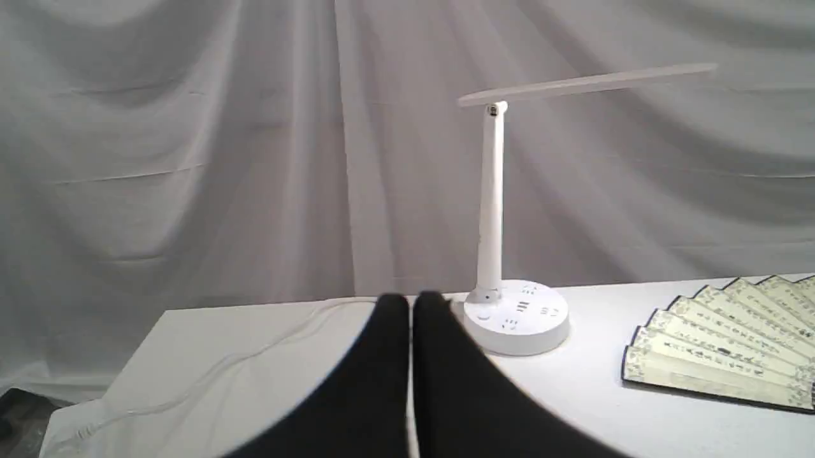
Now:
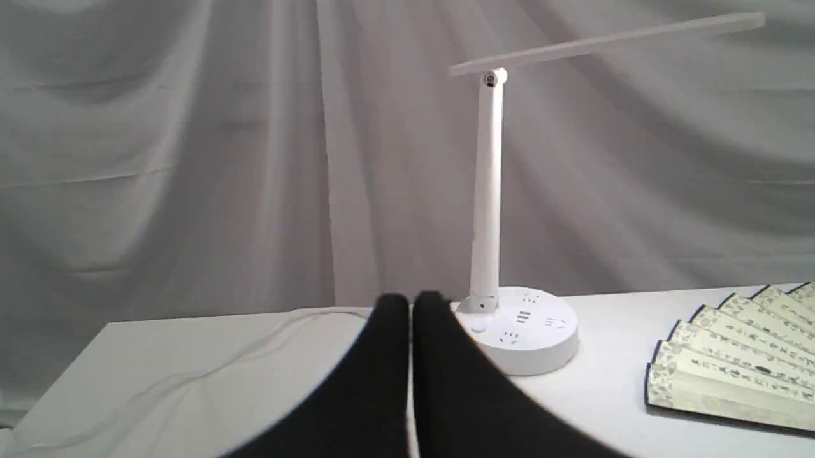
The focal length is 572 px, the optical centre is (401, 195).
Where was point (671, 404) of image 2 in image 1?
[643, 379]
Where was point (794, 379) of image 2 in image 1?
[749, 359]
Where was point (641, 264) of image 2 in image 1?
[640, 253]
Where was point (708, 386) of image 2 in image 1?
[675, 365]
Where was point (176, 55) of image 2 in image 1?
[206, 62]
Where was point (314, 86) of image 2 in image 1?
[334, 90]
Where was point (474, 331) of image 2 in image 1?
[480, 319]
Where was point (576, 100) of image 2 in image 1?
[578, 100]
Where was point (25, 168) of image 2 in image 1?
[68, 166]
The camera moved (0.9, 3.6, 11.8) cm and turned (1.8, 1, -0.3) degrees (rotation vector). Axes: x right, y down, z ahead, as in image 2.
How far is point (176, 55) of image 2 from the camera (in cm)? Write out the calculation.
Match in image 1: (206, 62)
Lens distortion: small
Without the rotation = (206, 62) rotated by (-1.8, -1, 0.3) degrees = (197, 79)
Disparity in y = 79 − 55 = 24 px
Pixels from centre = 79 − 195 = -116 px
Depth = (focal length × move down − pixels from centre × move ahead) / disparity = (572 × 3.6 − (-116) × 11.8) / 24 = (2059.2 − (-1368.8)) / 24 = 3428 / 24 = 142.8 cm
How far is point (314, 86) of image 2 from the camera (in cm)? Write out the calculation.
Match in image 1: (334, 90)
Lens distortion: small
Without the rotation = (334, 90) rotated by (-1.8, -1, 0.3) degrees = (325, 108)
Disparity in y = 108 − 86 = 22 px
Pixels from centre = 108 − 195 = -87 px
Depth = (focal length × move down − pixels from centre × move ahead) / disparity = (572 × 3.6 − (-87) × 11.8) / 22 = (2059.2 − (-1026.6)) / 22 = 3085.8 / 22 = 140.3 cm
